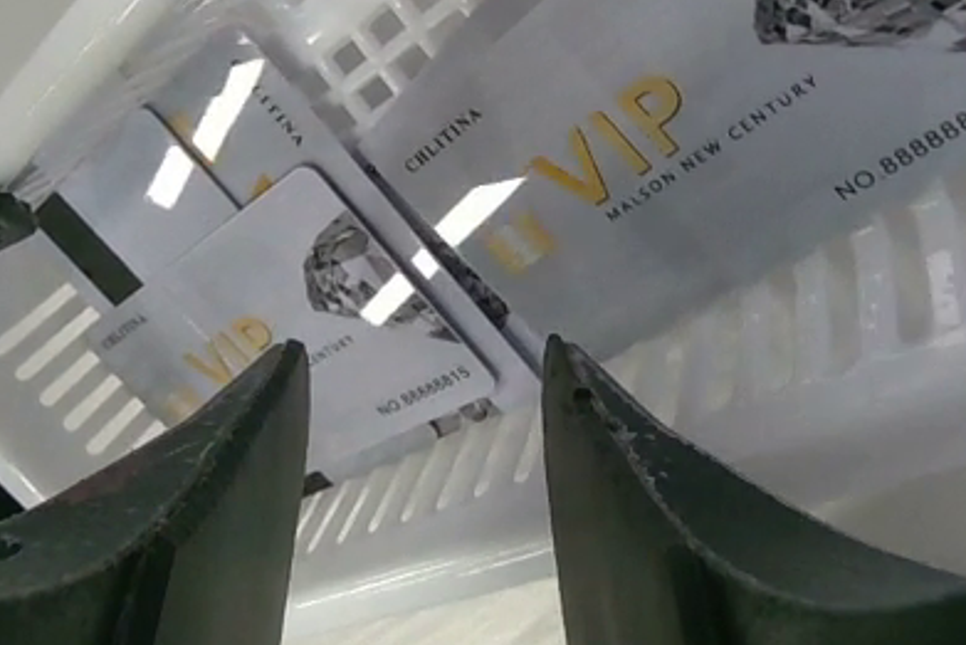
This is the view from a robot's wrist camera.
<question>how far from the credit cards at <697, 127> are the gripper tips right now
Reply in plain English.</question>
<answer>0.056 metres.</answer>
